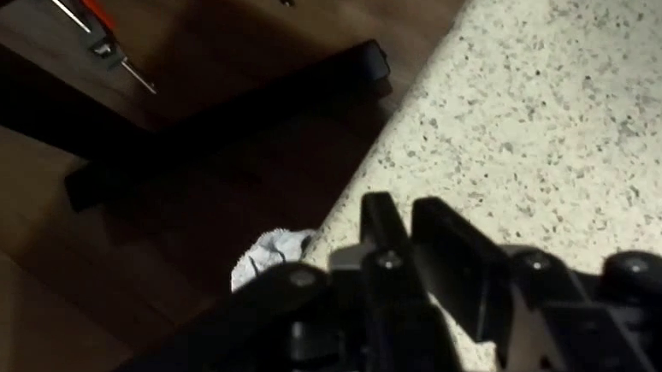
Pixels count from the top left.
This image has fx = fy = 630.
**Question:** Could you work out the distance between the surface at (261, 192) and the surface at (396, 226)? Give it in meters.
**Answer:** about 1.089 meters

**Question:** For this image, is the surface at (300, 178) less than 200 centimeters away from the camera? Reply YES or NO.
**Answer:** YES

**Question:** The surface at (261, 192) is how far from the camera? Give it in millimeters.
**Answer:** about 1226 millimeters

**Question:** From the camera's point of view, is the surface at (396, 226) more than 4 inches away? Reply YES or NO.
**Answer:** YES

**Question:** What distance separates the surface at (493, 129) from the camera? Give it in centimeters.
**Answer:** about 35.4 centimeters

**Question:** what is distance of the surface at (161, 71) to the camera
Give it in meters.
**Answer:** about 1.307 meters

